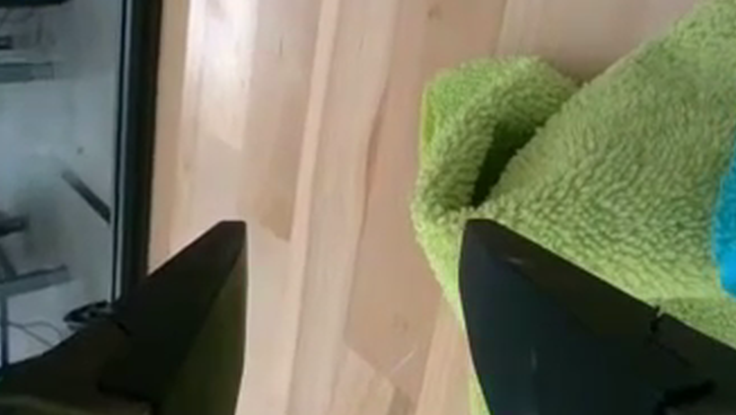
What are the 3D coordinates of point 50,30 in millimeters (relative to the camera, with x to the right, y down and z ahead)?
(-1359, -756, 2940)

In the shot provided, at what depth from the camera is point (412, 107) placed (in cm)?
28.4

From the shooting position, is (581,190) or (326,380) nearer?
(581,190)

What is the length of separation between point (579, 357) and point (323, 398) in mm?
300

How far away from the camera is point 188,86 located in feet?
1.348

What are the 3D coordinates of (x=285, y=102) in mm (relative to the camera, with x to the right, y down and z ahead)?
(-40, -50, 345)

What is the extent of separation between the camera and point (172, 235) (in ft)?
1.497

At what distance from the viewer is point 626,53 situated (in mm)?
216

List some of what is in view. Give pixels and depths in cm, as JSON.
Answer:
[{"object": "lime green towel", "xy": [572, 179], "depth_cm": 16.3}, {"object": "tabletop", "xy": [323, 21], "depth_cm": 31.3}]

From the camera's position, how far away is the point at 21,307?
129.41 inches

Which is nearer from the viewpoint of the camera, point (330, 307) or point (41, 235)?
point (330, 307)

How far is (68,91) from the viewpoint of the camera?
2.885m

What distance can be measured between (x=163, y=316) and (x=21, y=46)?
3.516 metres

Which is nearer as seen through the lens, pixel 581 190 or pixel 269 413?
pixel 581 190

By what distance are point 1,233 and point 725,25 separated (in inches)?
151.77

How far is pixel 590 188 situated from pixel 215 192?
0.913ft

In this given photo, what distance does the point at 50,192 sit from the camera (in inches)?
127.72

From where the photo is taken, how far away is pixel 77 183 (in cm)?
295.7
